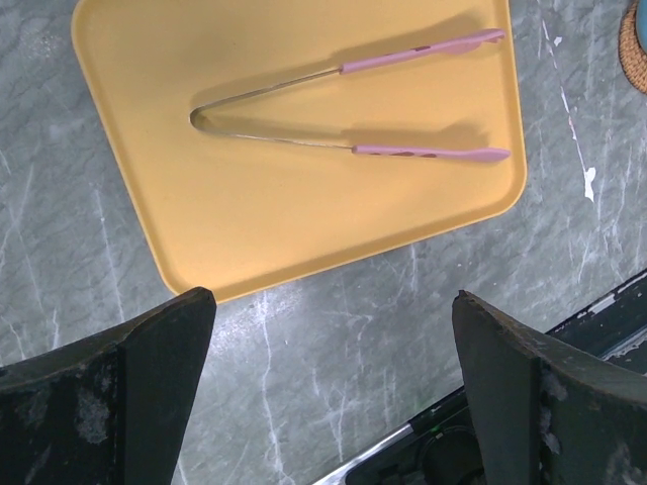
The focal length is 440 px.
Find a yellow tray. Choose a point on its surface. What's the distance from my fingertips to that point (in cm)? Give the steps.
Where the fingertips would meet: at (330, 296), depth: about 14.9 cm
Yellow tray: at (262, 211), depth: about 33.4 cm
Ahead = object depth - fingertip depth = 33.4 - 14.9 = 18.5 cm
Right of the fingertips: about -6.0 cm
Down from the fingertips: about -4.3 cm
Straight-line distance = sqrt(ahead^2 + right^2 + down^2) = sqrt(18.5^2 + (-6.0)^2 + (-4.3)^2) = 19.9 cm
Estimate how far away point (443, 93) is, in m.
0.350
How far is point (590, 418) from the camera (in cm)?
6.5
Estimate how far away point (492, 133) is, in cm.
37.0
